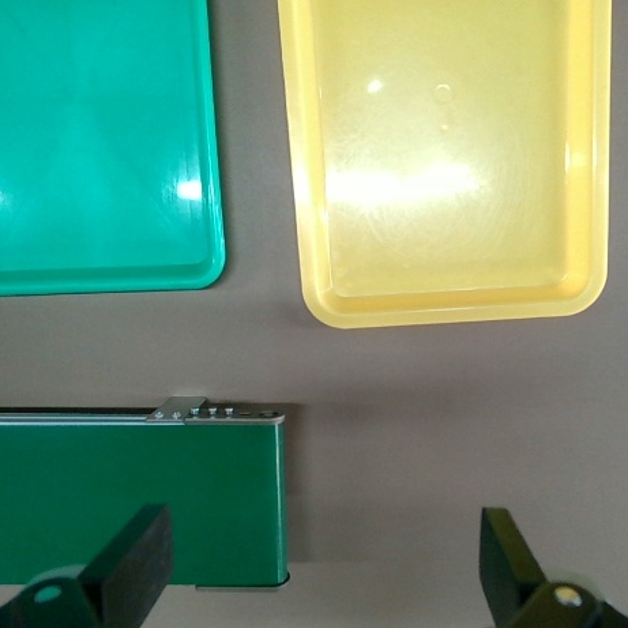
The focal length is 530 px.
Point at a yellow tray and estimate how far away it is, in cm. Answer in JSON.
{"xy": [444, 164], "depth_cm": 46.4}
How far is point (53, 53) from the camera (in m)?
0.452
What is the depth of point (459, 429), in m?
0.506
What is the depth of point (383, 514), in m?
0.522
